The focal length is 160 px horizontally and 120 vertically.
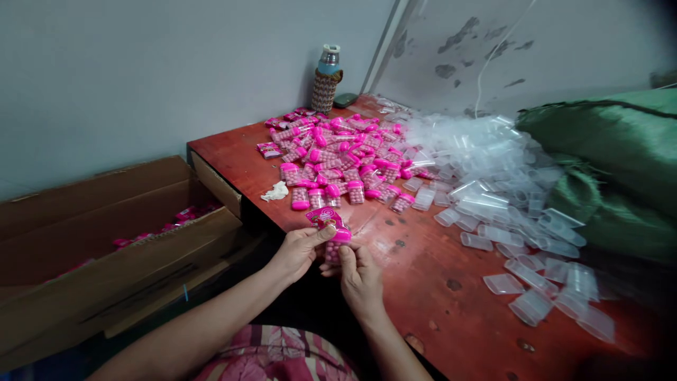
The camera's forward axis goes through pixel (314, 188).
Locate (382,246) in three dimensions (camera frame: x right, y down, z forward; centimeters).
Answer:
(13.8, 15.5, 33.4)

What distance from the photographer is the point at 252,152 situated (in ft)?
1.549

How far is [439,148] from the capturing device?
0.497 m

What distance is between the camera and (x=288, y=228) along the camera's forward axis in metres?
0.339

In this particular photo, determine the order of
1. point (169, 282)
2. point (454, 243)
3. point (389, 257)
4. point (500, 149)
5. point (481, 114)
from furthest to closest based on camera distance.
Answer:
point (481, 114) > point (169, 282) > point (500, 149) > point (454, 243) > point (389, 257)

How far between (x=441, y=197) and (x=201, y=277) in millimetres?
859

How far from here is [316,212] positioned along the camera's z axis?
279mm

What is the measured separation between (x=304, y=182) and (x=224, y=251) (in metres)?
0.451

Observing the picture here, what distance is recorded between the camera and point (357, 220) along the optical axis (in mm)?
365

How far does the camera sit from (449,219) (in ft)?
1.266

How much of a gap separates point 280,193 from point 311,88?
0.545 meters

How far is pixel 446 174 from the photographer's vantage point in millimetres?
453

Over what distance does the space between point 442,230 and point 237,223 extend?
1.617ft

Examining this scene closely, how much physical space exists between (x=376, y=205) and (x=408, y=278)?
19.2cm

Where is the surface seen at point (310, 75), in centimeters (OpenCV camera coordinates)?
(-1.5, -51.2, 55.8)

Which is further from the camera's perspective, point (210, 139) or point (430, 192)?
point (210, 139)

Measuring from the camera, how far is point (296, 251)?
0.760ft

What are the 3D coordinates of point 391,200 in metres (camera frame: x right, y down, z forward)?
(0.191, 0.038, 0.411)

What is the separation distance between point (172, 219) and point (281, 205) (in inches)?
21.05

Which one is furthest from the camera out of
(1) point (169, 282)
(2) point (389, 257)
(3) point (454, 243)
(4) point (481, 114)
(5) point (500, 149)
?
(4) point (481, 114)

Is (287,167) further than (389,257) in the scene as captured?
Yes

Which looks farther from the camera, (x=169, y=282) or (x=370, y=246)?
(x=169, y=282)

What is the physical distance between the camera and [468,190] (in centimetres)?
43.5
